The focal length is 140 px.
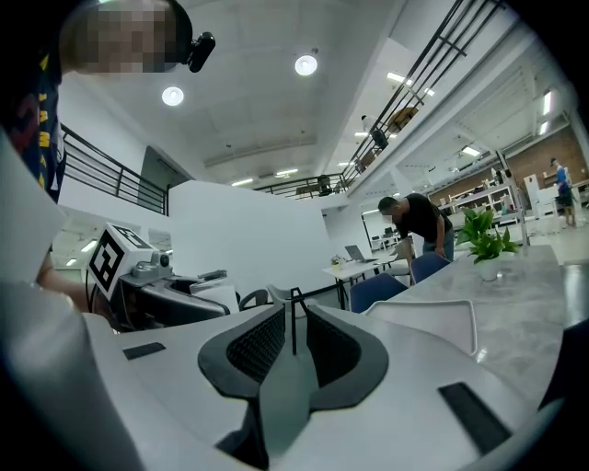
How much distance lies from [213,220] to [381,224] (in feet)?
21.65

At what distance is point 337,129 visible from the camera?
163.40 inches

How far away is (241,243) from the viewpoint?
2888 millimetres

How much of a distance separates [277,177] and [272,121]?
286.8 cm

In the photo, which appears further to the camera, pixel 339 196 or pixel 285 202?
pixel 339 196

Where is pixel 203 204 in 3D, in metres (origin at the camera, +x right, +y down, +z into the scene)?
(-2.169, -0.778, 2.891)

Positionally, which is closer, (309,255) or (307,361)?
(307,361)

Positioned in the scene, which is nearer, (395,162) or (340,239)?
(395,162)

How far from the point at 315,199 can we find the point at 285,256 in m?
2.53

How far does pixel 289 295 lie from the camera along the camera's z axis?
1.71m

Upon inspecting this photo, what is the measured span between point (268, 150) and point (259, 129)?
112.1 centimetres

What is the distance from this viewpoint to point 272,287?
1.56 meters

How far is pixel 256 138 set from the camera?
4.88m

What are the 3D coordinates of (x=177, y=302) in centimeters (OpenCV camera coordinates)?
(-11.3, 6.1, 10.1)

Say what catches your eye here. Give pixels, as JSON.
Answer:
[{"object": "tray", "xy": [428, 321]}]

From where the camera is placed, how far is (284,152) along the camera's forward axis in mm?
5875

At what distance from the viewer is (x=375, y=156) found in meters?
3.28

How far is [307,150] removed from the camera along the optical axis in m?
6.03
